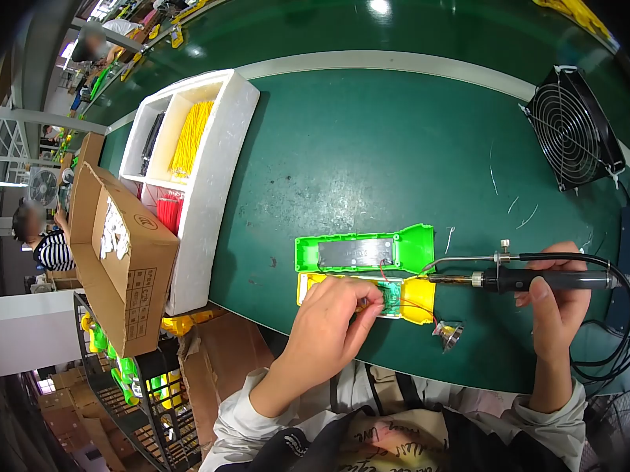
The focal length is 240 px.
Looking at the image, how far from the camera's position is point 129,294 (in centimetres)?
23.1

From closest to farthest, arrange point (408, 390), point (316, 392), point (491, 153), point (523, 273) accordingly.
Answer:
point (523, 273)
point (491, 153)
point (408, 390)
point (316, 392)

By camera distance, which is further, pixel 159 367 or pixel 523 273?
pixel 159 367

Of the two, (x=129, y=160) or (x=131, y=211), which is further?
(x=129, y=160)

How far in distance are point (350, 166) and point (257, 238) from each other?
0.163m

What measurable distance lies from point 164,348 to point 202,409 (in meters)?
0.147

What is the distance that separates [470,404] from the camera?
0.265 meters

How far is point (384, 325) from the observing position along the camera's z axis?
0.884 feet

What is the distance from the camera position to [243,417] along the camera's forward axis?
24.7 centimetres

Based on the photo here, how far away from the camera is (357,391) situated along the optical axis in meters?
0.347

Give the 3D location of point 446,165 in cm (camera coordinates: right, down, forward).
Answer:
(15.5, -8.6, 24.7)

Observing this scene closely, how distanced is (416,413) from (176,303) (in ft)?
1.244

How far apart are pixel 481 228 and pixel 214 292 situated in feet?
1.309

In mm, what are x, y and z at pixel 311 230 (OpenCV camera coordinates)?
(-5, -7, 308)

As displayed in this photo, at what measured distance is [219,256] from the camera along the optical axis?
1.199 ft

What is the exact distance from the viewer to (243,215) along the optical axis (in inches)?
13.79

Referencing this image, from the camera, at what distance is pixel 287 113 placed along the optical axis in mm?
327

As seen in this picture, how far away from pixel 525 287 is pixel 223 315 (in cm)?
54.4

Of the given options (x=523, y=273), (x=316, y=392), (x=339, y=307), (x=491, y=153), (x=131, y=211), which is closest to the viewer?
(x=523, y=273)

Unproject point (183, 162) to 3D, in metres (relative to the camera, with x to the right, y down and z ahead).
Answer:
(-0.218, -0.126, 0.347)

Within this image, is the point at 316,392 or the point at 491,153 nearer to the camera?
the point at 491,153

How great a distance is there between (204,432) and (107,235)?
47.9 cm

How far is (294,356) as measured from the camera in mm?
214
